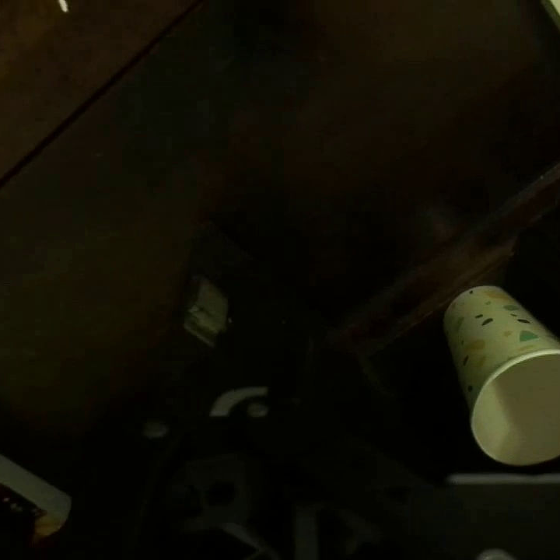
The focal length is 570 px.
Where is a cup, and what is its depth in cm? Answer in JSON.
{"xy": [533, 383], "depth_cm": 34.6}
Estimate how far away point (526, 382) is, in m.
0.345
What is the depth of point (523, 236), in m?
0.415
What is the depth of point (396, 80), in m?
0.358
